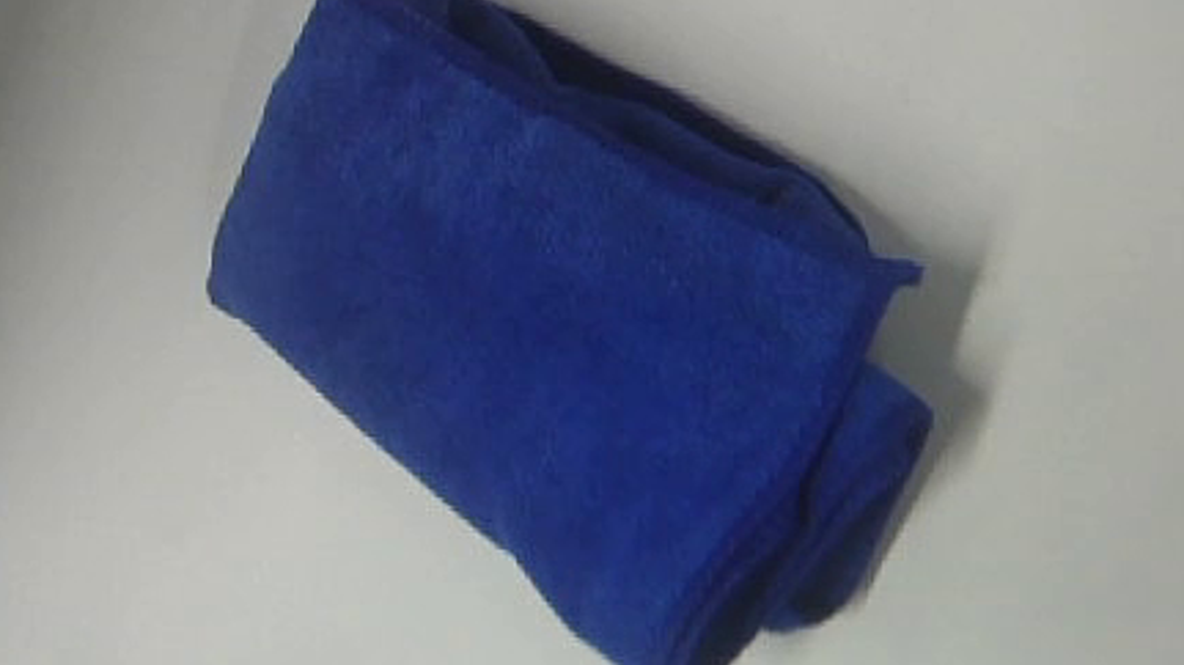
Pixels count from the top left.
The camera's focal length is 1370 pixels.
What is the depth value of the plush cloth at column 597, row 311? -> 26.9 centimeters
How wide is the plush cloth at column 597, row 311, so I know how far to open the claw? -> 10.8 centimeters
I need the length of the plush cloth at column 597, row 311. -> 16.3 centimeters
